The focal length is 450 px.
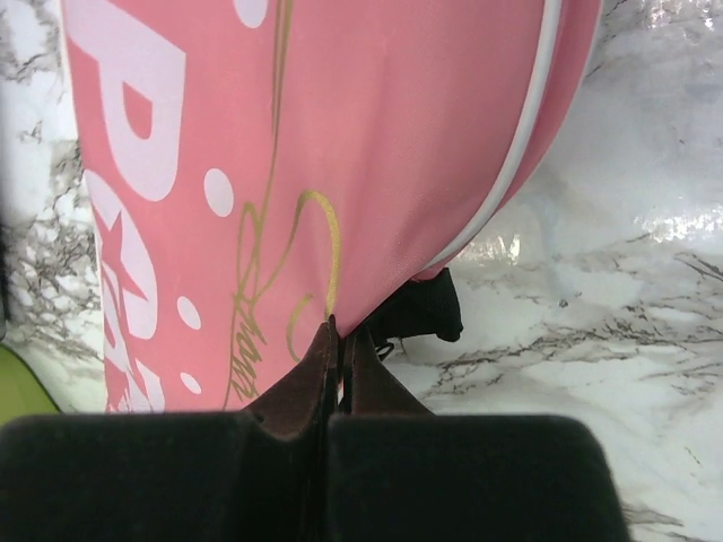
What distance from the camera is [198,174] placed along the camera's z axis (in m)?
0.213

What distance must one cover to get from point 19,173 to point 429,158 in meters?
0.344

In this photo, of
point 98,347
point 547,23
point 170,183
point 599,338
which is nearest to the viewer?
point 547,23

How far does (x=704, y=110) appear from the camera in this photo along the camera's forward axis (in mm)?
150

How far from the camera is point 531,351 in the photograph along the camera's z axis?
220mm

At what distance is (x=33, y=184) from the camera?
32.9cm

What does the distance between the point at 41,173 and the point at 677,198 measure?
1.273 feet

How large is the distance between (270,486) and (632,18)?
0.584ft

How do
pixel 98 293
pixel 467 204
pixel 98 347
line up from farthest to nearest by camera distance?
1. pixel 98 347
2. pixel 98 293
3. pixel 467 204

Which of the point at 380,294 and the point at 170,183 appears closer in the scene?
the point at 380,294

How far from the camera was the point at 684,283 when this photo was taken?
177 mm

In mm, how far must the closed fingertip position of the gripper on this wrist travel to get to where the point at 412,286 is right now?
28

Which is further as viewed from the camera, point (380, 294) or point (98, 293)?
point (98, 293)

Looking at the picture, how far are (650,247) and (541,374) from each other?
8.1 centimetres

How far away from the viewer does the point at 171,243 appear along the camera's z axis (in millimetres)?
238

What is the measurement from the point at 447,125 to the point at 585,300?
0.376 ft

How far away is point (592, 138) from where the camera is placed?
167 millimetres

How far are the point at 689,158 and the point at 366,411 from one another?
156 mm

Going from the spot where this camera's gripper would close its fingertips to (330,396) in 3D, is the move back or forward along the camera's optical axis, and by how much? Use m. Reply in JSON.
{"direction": "back", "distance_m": 0.060}

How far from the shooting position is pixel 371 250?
14.8 cm

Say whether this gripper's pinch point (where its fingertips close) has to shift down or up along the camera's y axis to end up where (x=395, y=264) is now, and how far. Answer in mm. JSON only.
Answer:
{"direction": "up", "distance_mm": 22}

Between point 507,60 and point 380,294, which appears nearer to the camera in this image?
point 507,60

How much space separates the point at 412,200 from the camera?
0.138 m

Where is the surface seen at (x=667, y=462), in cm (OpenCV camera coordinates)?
(15.0, 9.4, 21.7)

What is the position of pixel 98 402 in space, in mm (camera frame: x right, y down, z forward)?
(-277, 135, 457)

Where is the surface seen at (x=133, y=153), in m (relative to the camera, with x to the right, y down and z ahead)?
(-0.120, -0.063, 0.229)

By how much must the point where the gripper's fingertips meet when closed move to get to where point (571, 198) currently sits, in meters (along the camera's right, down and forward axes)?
(0.091, -0.050, 0.031)
